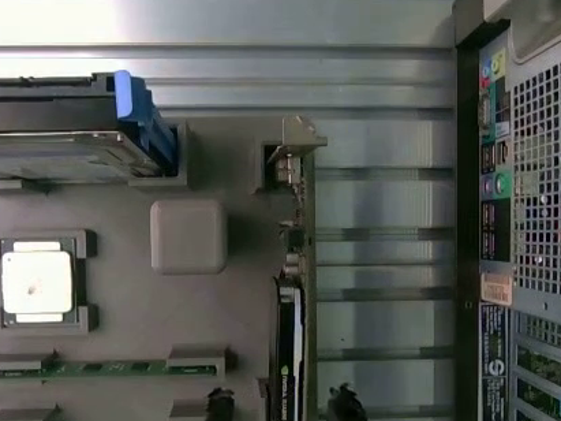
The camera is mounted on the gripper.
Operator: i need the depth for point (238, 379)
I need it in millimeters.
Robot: Approximately 341 millimeters
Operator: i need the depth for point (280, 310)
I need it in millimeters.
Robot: Approximately 270 millimeters
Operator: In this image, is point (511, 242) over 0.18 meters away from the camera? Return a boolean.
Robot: True
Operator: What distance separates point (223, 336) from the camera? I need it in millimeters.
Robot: Approximately 342 millimeters
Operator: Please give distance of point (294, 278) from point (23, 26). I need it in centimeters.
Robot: Approximately 24.1 centimeters
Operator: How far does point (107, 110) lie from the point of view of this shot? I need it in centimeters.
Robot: Approximately 19.3 centimeters
